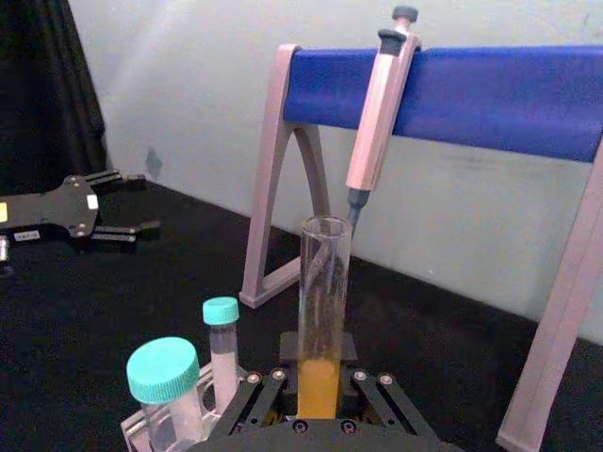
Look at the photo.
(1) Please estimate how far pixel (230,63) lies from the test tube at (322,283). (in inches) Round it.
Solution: Around 21 in.
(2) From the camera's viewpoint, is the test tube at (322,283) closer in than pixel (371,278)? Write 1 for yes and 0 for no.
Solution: 1
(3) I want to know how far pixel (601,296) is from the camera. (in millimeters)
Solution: Approximately 352 mm.
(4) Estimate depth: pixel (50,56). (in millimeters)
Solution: The depth is 803 mm.
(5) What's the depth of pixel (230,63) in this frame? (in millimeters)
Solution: 570 mm, roughly.
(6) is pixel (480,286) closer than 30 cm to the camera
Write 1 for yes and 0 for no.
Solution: 0
